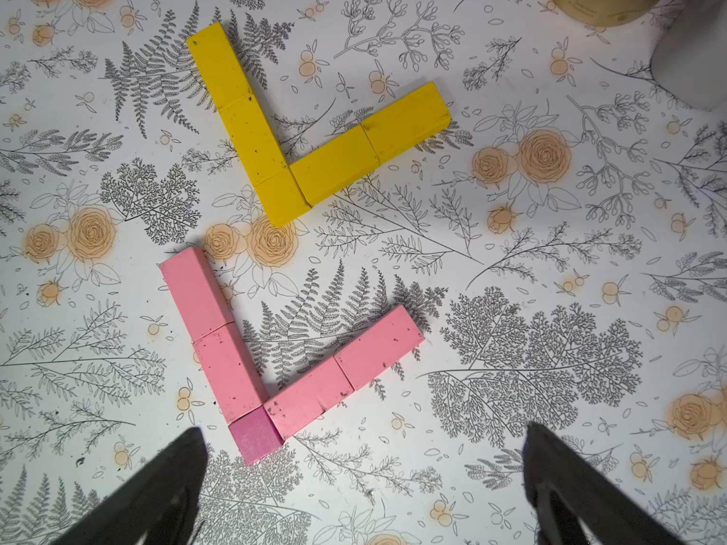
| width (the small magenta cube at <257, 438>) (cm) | 3.0 |
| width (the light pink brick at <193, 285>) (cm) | 3.3 |
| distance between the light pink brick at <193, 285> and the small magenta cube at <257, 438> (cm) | 11.4 |
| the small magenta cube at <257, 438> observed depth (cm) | 23.1 |
